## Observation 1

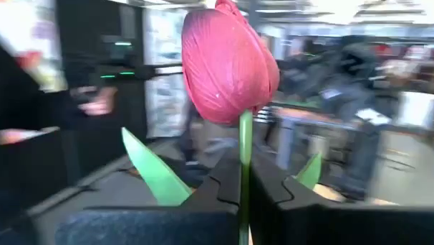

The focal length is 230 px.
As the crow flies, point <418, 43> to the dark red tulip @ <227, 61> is 3.98 meters.
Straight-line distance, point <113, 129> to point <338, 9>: 3.15 meters.
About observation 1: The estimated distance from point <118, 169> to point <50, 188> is 0.70 meters.
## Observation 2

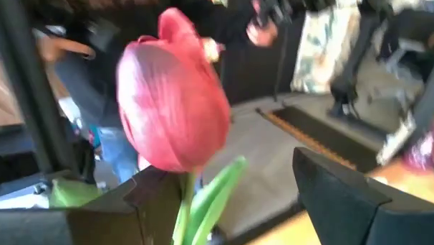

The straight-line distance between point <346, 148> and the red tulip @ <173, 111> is 2.50 meters.
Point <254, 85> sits 2.77 meters from the camera.
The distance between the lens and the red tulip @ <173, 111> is 0.07 meters.
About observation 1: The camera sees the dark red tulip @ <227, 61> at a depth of 0.08 meters.
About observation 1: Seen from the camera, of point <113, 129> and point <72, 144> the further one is point <113, 129>.
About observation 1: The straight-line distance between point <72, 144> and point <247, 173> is 2.47 meters.
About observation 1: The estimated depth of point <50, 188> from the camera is 2.01 meters.
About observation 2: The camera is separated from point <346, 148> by 2.22 meters.
